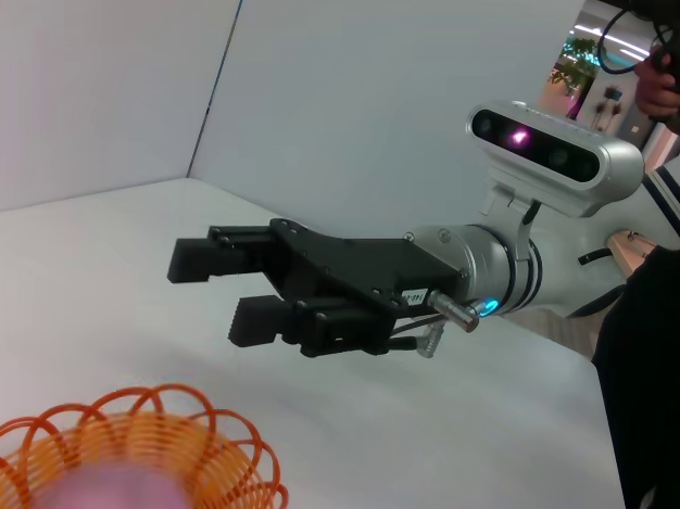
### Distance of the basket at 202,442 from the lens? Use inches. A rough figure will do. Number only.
13

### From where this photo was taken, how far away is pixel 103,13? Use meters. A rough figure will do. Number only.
0.61

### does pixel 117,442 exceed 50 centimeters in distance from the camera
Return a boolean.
False

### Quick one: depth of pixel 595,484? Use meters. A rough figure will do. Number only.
0.53

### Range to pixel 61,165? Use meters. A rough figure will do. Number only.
0.64

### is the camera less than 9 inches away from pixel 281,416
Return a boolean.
False

